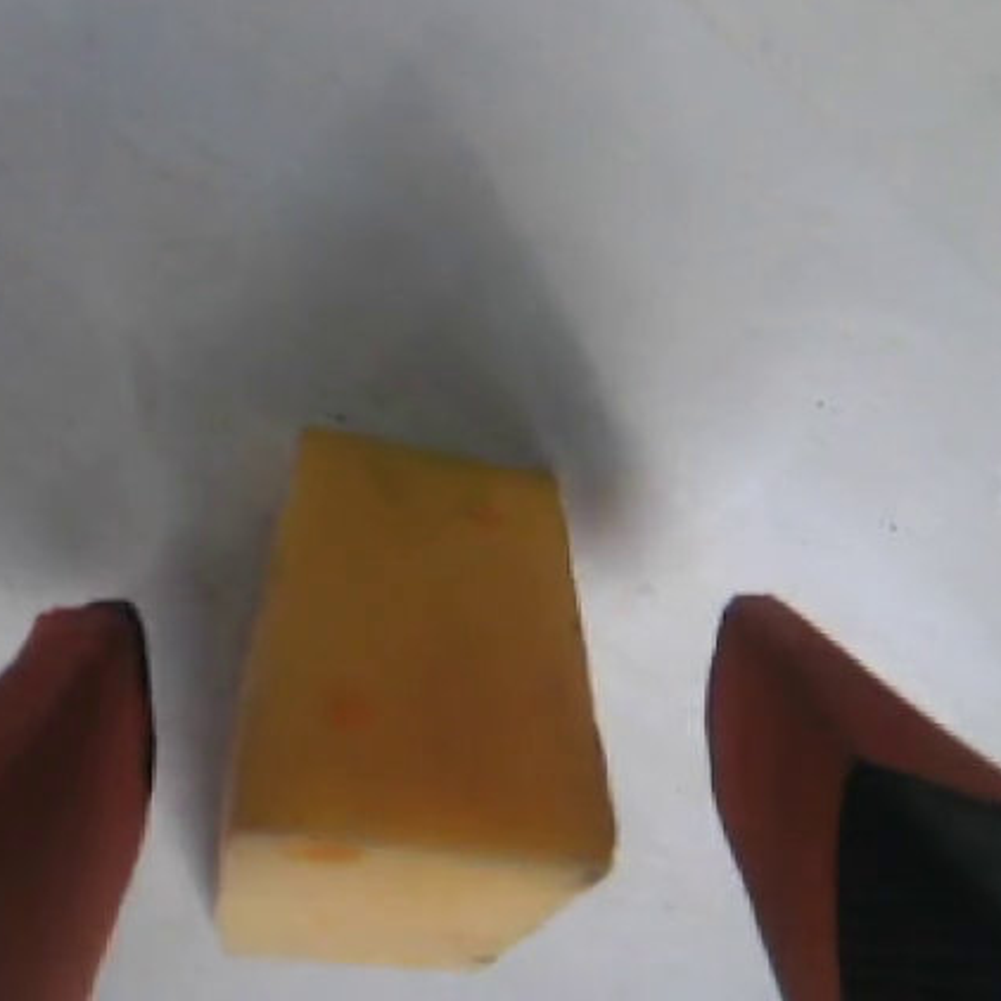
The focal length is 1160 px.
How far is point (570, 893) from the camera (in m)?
0.102
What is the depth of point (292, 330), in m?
0.131
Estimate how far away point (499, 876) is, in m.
0.099
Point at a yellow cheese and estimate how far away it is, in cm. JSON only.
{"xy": [418, 810], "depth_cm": 9.9}
